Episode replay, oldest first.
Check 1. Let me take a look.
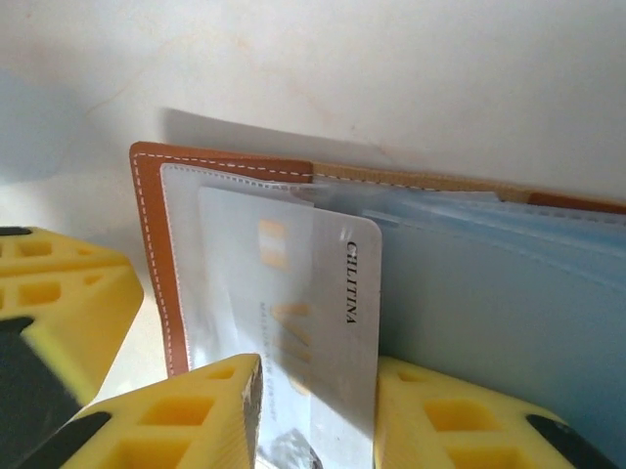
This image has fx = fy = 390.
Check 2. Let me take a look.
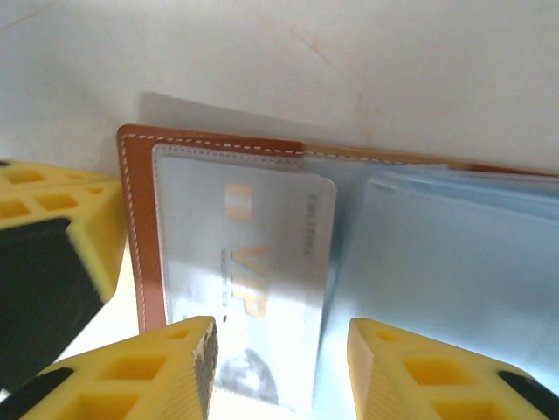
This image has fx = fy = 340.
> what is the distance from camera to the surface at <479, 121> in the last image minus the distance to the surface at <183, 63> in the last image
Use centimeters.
roughly -2.1 centimeters
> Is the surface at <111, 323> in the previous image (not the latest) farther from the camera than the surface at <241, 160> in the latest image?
yes
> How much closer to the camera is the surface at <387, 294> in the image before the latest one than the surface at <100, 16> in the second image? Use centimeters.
2.4 centimeters
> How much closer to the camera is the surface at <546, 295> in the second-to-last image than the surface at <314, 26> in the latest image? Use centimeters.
2.3 centimeters
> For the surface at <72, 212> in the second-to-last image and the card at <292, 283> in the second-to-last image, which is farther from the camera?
the surface at <72, 212> in the second-to-last image
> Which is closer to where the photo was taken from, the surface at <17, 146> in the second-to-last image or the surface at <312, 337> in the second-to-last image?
the surface at <312, 337> in the second-to-last image
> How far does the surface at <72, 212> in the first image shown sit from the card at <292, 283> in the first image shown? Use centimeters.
roughly 13.1 centimeters
